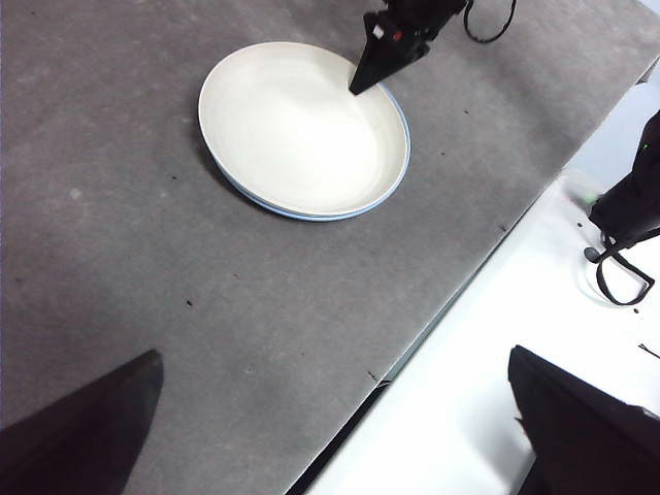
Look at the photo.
Depth difference? point (578, 227) vs. point (423, 316).
Answer:
9.3 centimeters
From where this photo was taken, how far away is point (54, 481)?
Answer:
8.2 centimeters
Point (538, 312) or point (451, 41), farther from camera?
Answer:
point (451, 41)
What is the depth value of point (421, 301)?
Answer:
42.6 centimeters
What's the z-distance of point (150, 185) from the camera?
Answer:
41.2 centimeters
